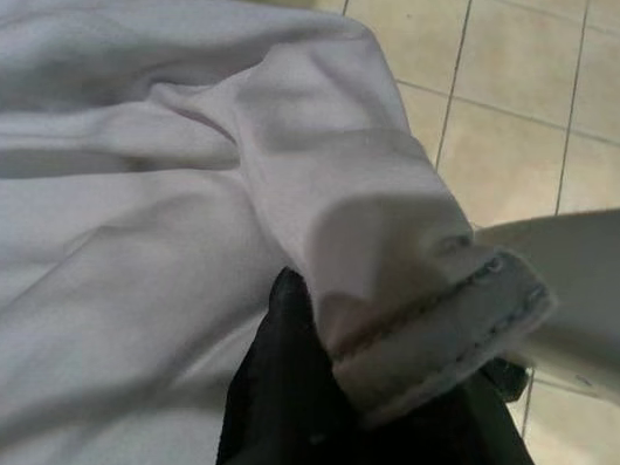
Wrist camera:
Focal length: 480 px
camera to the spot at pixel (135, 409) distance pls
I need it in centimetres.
Roughly 8.8 cm
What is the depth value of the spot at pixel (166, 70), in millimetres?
Roughly 124 mm
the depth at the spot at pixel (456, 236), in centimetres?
Roughly 6.8 cm
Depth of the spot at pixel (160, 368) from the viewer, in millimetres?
Roughly 90 mm
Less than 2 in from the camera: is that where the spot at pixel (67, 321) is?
Nope
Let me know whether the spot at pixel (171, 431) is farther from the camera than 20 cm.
Nope
